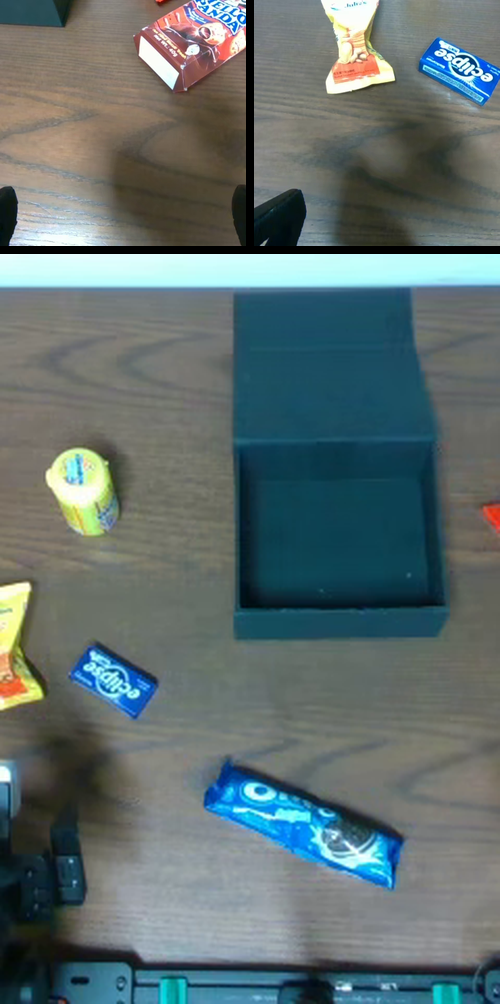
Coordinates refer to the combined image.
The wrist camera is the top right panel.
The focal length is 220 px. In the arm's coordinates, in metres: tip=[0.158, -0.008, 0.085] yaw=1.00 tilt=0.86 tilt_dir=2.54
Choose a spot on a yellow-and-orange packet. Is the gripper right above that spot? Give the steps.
Yellow-and-orange packet: at (356, 50)
Going straight down, the gripper lands at: (398, 209)
Offset right in the image ≈ -0.044 m
Offset up in the image ≈ 0.139 m
Image right, in the arm's axes = (cos(yaw), sin(yaw)) = (cos(1.00), sin(1.00)) = (0.540, 0.841)
Image up, in the arm's axes = (-sin(yaw), cos(yaw)) = (-0.841, 0.540)
Move = offset right × image right + offset up × image up = -0.044 × (0.540, 0.841) + 0.139 × (-0.841, 0.540) = (-0.141, 0.038) m
Target = tip + move = (0.158, -0.008) + (-0.141, 0.038) = (0.017, 0.030) m
Distance to move = √((-0.141)² + 0.038²) = 0.146 m
Lined up (within 0.02 m)? 0.146 ≥ 0.02, so no
